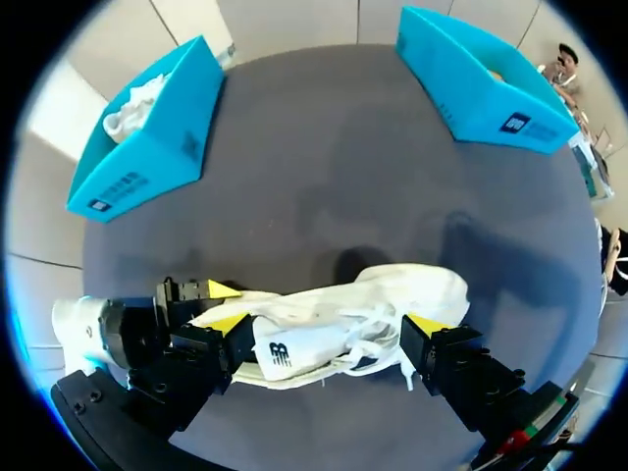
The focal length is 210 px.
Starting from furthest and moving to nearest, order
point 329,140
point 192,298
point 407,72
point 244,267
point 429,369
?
point 407,72 → point 329,140 → point 244,267 → point 192,298 → point 429,369

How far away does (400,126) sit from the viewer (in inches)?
10.45

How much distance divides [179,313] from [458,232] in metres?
0.363

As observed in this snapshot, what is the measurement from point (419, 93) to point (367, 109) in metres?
0.122

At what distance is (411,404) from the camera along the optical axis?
0.198 metres

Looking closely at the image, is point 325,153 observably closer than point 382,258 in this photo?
No

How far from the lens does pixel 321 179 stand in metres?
0.256

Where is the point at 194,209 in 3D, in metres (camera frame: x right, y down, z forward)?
(-0.199, -0.048, 0.262)

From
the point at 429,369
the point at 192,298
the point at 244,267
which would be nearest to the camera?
the point at 429,369

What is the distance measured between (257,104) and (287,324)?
1.148 ft

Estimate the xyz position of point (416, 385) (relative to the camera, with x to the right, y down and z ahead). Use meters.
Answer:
(0.116, 0.188, 0.204)

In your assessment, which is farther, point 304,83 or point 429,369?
point 304,83

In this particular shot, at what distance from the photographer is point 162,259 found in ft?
0.830

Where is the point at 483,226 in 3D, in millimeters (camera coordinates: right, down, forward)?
(221, -22, 233)

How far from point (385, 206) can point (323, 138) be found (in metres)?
0.130

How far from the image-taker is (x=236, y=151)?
0.898 feet

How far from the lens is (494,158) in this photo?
0.249 meters

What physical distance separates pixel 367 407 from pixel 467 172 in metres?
0.363

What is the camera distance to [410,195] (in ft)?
0.807

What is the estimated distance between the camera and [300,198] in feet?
0.831

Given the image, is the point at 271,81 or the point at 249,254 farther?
the point at 271,81

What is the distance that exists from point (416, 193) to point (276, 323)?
22.3 centimetres

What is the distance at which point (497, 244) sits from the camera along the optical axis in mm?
227
